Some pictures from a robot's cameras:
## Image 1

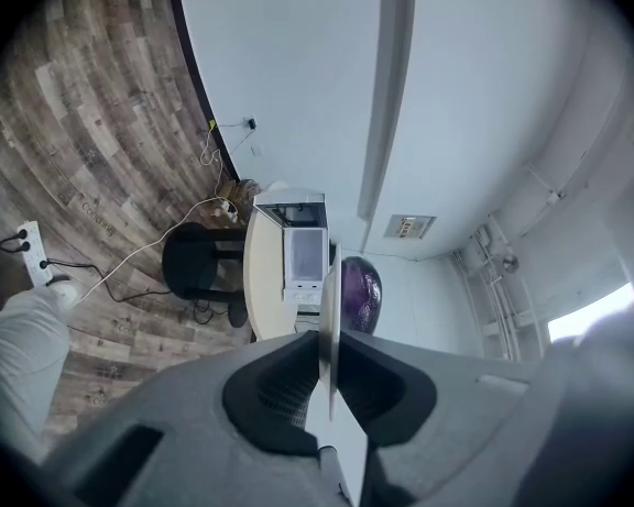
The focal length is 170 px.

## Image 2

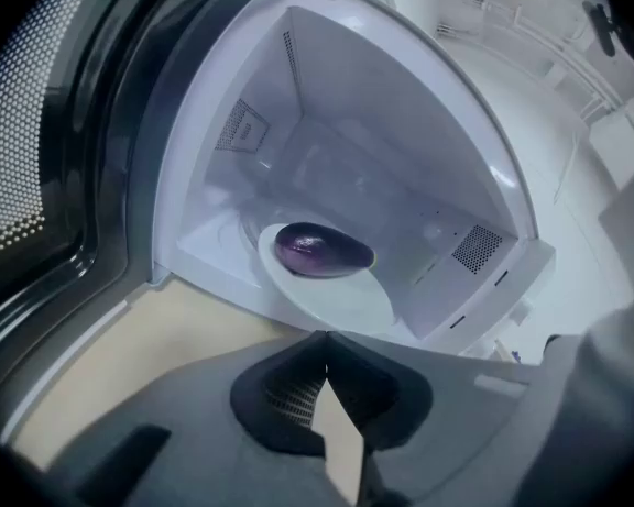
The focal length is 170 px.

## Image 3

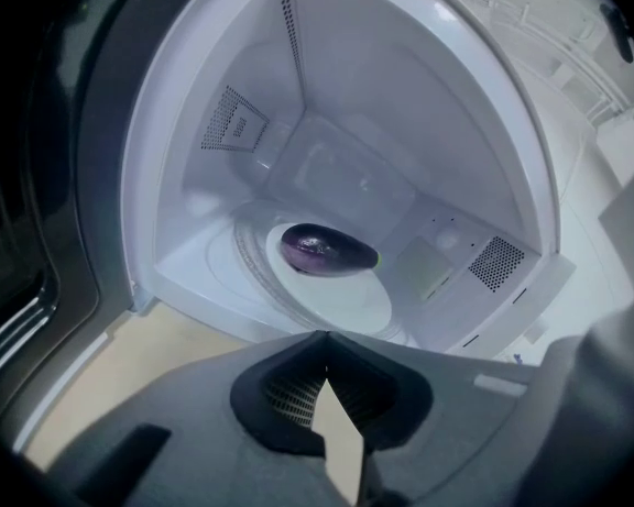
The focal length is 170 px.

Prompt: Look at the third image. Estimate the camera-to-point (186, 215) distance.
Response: 10 cm

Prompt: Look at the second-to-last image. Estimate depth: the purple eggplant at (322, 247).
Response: 14 cm

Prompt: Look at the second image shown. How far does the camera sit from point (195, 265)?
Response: 12 cm

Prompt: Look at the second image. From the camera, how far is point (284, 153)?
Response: 30 cm

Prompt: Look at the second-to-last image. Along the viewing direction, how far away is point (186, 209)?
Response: 10 cm

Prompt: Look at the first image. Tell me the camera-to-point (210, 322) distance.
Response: 127 cm

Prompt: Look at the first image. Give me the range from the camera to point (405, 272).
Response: 232 cm

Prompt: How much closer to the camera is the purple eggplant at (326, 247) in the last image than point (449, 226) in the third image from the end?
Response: 160 cm

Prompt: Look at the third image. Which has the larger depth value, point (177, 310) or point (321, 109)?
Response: point (321, 109)

